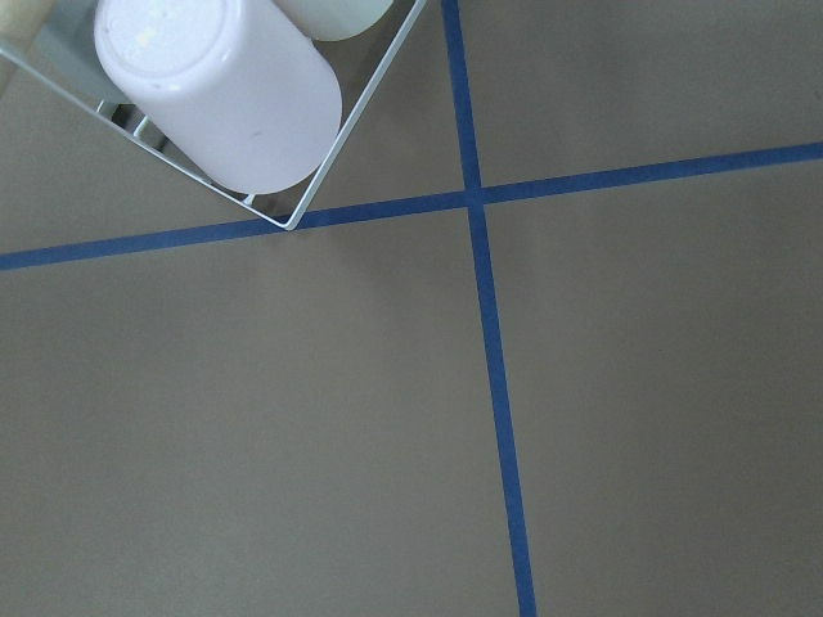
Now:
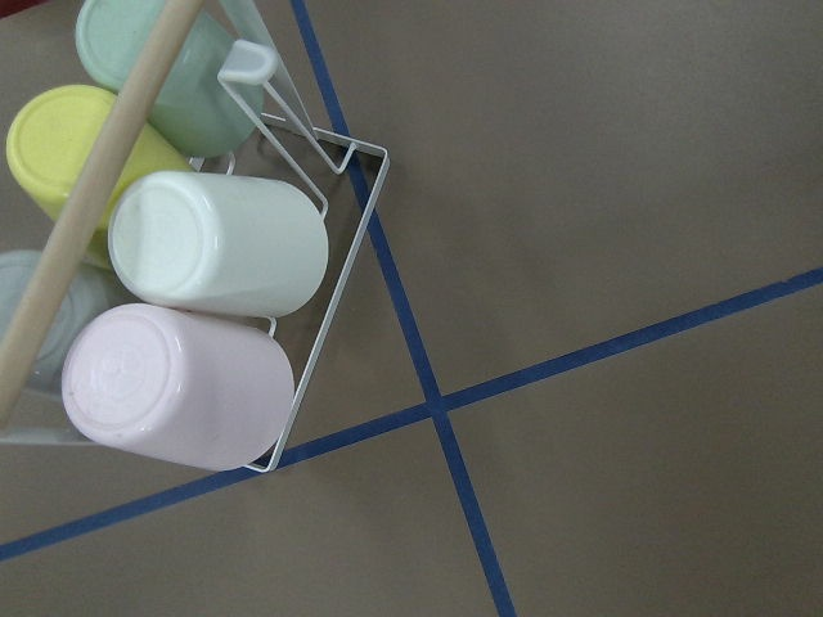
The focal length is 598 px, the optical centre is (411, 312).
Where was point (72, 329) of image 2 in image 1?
out of view
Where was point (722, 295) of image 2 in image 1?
[804, 137]
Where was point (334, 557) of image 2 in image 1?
[341, 327]
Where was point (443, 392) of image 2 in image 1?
[484, 184]
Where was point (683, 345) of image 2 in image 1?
[748, 182]
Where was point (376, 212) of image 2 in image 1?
out of view
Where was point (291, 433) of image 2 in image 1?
[316, 196]
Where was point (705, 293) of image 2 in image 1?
[787, 132]
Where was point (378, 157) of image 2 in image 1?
out of view
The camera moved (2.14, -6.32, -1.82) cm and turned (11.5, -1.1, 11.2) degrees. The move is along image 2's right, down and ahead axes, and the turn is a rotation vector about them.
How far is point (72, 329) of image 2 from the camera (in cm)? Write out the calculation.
Match in image 1: out of view, so can't triangulate
Depth by eye ~ 24.8 cm
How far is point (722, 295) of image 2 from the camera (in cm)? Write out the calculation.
Match in image 1: (804, 137)
Lens distortion: small
Without the rotation = (804, 137) rotated by (-11.5, 1.1, -11.2) degrees = (772, 189)
Parallax in y = 189 - 295 = -106 px
Pixels from centre = 189 - 312 = -123 px
Depth = (focal length * move down - pixels from centre * move ahead) / parallax = (598 * (-6.32) - (-123) * (-1.82)) / (-106) = (-3779.36 - 223.86) / (-106) = -4003.22 / (-106) = 37.8 cm
